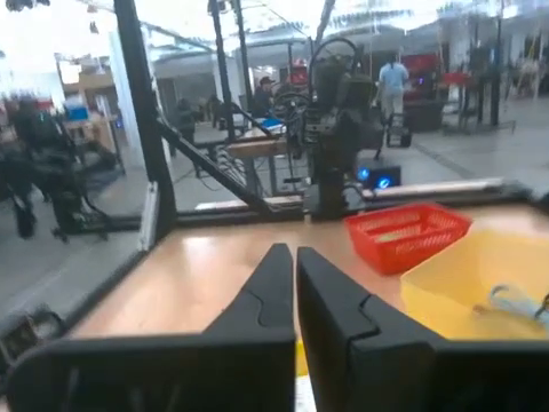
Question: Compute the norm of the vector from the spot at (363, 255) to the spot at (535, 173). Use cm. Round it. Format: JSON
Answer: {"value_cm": 390}

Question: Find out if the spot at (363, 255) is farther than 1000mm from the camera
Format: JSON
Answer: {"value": false}

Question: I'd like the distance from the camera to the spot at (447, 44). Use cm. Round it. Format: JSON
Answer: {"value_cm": 443}

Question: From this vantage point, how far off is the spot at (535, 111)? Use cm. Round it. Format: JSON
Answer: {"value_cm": 457}

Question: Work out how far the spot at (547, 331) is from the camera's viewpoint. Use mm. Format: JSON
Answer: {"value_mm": 367}

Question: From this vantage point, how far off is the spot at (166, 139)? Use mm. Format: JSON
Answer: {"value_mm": 761}

